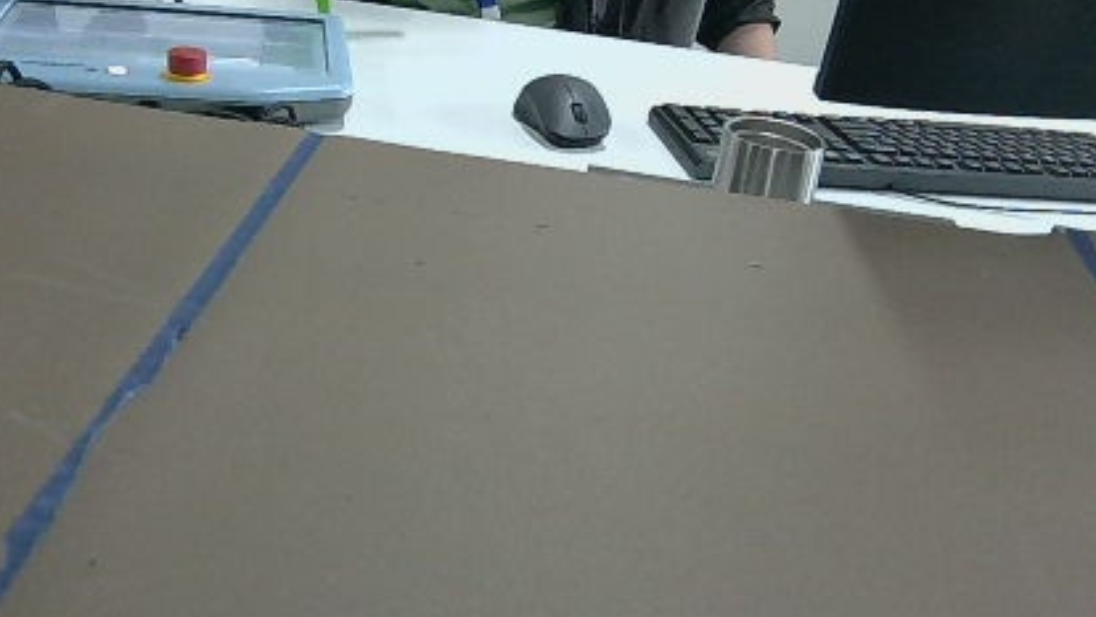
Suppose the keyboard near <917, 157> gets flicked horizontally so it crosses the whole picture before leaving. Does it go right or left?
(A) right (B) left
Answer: (B) left
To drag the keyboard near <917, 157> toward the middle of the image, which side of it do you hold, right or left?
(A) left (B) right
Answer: (A) left
